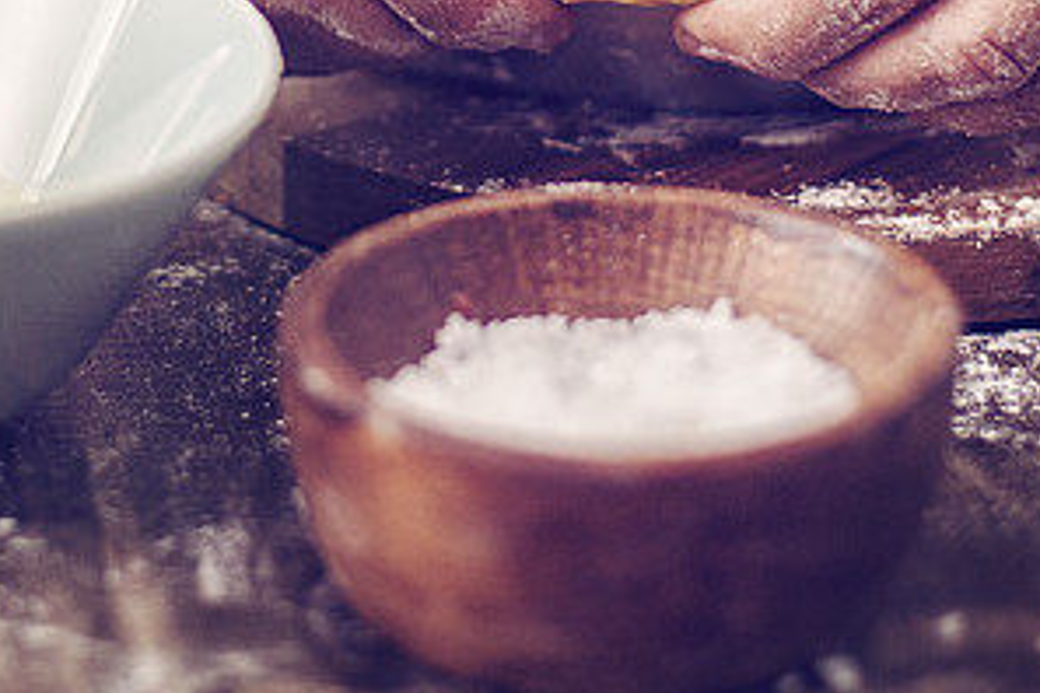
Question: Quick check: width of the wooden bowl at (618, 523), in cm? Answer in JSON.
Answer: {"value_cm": 10.5}

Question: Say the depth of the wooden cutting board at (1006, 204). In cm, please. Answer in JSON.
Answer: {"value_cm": 79.6}

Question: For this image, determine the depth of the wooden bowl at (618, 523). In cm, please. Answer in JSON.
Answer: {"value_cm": 62.5}

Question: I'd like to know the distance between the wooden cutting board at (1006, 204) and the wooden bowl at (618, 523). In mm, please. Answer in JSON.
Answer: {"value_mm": 197}

